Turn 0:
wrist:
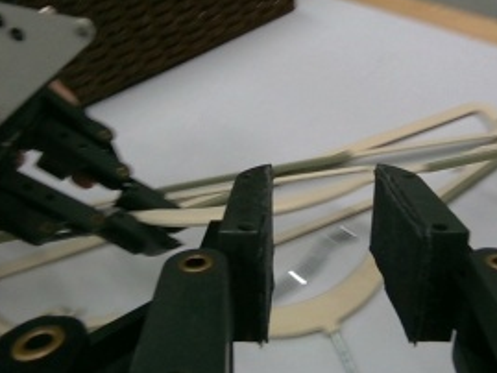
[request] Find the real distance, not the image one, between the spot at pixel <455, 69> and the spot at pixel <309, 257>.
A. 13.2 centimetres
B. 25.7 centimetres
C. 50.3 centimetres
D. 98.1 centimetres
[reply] B. 25.7 centimetres
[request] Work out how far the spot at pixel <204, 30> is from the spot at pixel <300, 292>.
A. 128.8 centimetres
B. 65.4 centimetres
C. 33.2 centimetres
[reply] C. 33.2 centimetres
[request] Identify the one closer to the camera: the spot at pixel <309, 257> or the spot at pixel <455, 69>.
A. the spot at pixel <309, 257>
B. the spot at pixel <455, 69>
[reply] A. the spot at pixel <309, 257>
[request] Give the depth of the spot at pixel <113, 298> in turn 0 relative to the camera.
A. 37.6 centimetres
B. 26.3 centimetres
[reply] B. 26.3 centimetres
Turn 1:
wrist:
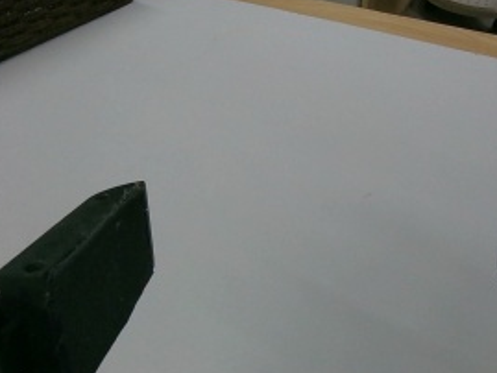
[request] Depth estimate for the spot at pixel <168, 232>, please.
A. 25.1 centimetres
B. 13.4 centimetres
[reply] A. 25.1 centimetres
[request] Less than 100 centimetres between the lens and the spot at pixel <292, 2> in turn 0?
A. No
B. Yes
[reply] B. Yes
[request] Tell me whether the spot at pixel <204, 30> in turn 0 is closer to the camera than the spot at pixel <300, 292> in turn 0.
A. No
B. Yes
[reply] A. No
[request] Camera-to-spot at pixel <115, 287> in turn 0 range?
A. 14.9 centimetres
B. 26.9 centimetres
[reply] B. 26.9 centimetres
